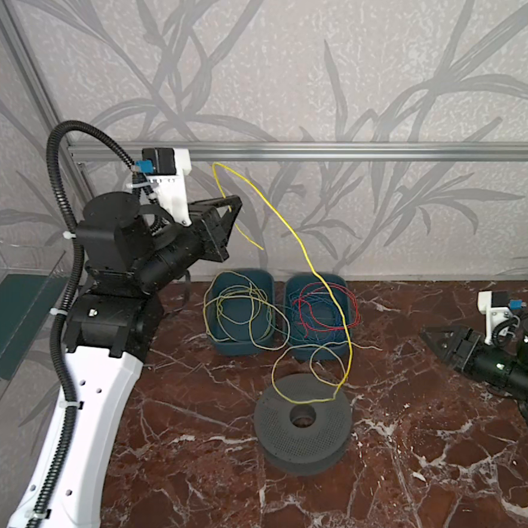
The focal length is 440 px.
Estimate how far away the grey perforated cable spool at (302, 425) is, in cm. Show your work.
Physical size ≈ 19.1 cm
Opposite edges: (255, 425), (350, 425)
Size in the image = 350 − 255 = 95 px
Distance from the camera = focal length × physical size / size in the image = 440 × 19.1 / 95 = 88.5 cm
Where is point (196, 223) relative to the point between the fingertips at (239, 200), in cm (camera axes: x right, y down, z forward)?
-3.7, 5.1, -8.7
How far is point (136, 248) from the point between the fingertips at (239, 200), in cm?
19.7
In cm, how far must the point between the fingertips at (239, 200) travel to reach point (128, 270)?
21.4
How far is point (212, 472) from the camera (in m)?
0.891
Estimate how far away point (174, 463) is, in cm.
90.5
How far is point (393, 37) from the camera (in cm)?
81.7
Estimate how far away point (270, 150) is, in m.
1.382
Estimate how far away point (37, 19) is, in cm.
78.3
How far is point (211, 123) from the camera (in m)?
0.935
